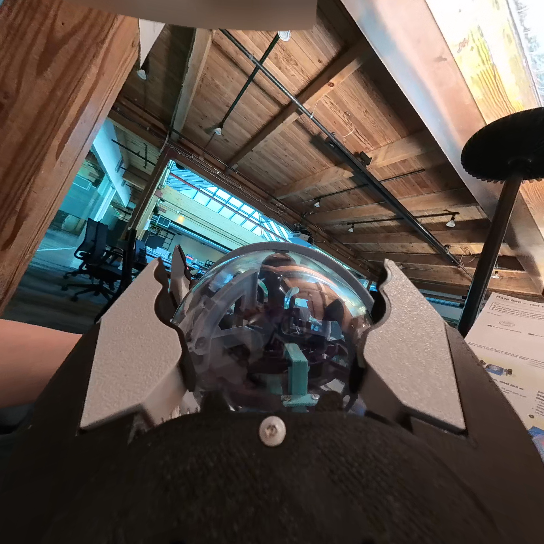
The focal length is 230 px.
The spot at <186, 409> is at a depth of 5in.
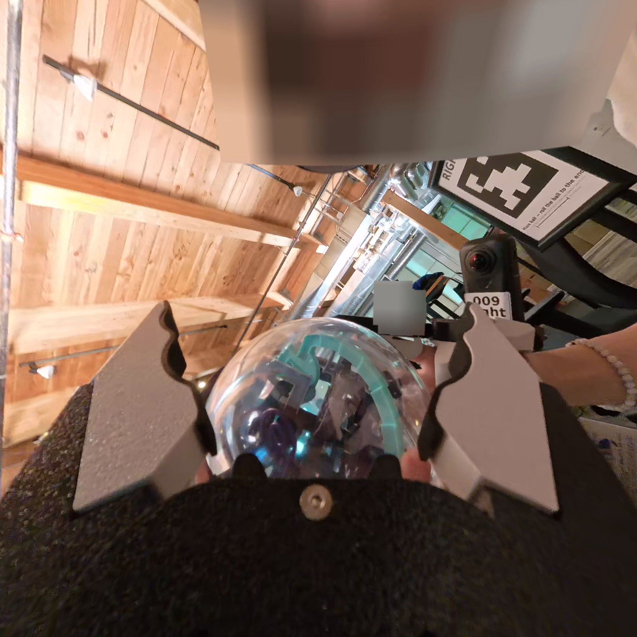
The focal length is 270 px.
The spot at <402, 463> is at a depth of 5in.
